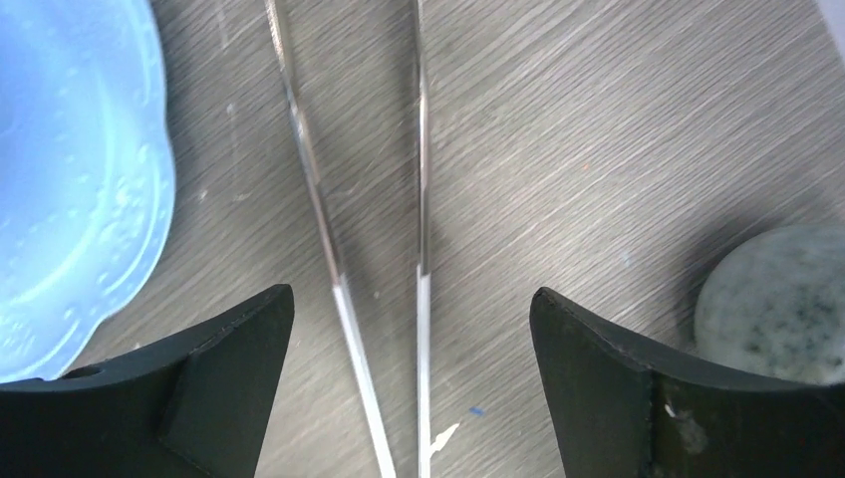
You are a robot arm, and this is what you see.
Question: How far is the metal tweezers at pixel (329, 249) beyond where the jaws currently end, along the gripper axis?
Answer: 2.1in.

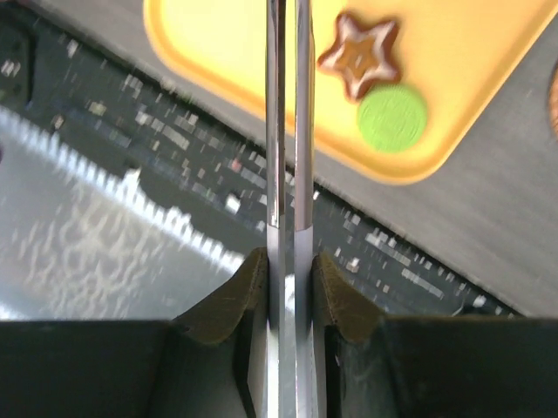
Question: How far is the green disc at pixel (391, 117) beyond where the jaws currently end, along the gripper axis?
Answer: 4.5in.

